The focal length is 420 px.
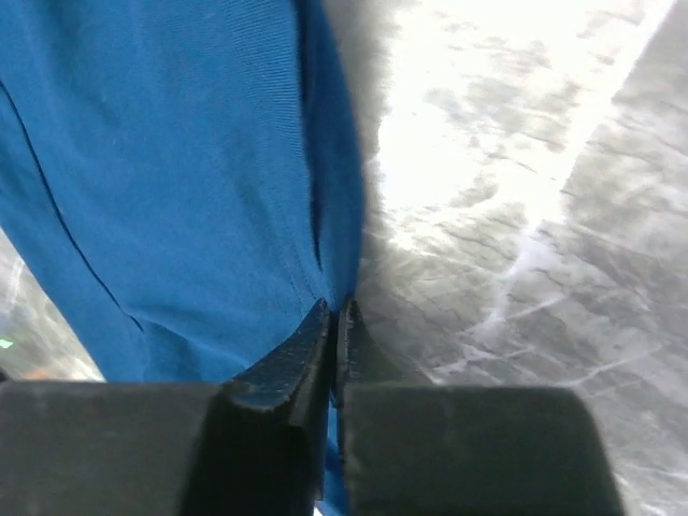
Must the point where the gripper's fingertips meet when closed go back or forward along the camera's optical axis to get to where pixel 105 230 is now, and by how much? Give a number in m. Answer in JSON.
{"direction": "forward", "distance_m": 0.057}

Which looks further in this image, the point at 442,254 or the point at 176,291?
the point at 176,291

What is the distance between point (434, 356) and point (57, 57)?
0.19 meters

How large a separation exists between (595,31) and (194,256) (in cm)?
15.4

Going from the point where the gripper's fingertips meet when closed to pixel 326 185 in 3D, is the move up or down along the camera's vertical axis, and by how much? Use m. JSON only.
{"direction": "up", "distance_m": 0.040}

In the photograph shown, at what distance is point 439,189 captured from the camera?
11.8 centimetres

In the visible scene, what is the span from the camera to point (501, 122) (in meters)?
0.10

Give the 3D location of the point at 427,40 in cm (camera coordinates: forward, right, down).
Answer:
(10.4, 1.9, -5.4)

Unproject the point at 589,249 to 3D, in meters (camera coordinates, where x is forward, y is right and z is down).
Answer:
(0.104, 0.059, -0.001)

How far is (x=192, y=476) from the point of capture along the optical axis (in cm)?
3.0

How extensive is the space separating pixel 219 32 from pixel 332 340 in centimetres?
9.8

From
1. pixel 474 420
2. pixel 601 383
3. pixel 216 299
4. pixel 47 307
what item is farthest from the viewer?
pixel 47 307

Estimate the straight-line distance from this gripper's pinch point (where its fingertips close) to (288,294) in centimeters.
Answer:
2.1

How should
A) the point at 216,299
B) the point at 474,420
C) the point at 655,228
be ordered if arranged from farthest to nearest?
the point at 216,299
the point at 655,228
the point at 474,420

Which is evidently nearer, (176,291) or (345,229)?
(345,229)

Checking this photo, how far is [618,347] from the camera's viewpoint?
0.361 ft

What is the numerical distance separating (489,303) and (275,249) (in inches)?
2.95

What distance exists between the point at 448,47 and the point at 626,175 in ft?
0.17

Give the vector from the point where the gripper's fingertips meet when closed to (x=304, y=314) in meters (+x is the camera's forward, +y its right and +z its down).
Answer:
(0.008, -0.012, 0.003)

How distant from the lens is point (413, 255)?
0.429 feet

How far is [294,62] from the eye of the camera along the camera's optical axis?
11.7 centimetres

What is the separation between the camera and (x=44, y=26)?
16.8 cm

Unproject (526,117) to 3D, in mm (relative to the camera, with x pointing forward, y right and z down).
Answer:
(100, 41, -33)

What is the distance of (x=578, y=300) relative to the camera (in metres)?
0.11

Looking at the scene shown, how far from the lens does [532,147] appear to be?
10.2 centimetres

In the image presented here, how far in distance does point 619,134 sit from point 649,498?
0.11 m

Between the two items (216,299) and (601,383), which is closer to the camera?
(601,383)
